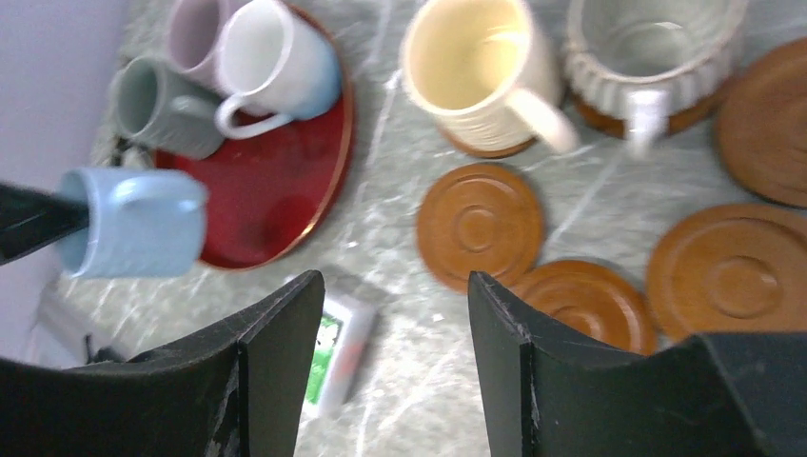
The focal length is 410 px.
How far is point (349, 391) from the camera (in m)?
0.400
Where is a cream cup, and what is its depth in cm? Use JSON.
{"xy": [472, 68], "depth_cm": 34.0}
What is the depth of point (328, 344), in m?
0.362
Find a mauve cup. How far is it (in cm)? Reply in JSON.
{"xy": [190, 38], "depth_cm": 44.5}
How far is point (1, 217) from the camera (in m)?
0.315
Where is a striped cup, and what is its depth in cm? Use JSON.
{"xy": [658, 51], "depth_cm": 29.4}
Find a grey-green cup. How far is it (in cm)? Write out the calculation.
Pixel: (161, 107)
Edge pixels: (156, 149), (179, 74)
Apparent size = √((179 − 156)² + (149 − 74)²) = 78 px
Physical size ≈ 8.7 cm
Depth = focal length × physical size ÷ apparent size = 410 × 8.7 ÷ 78 = 45.7 cm
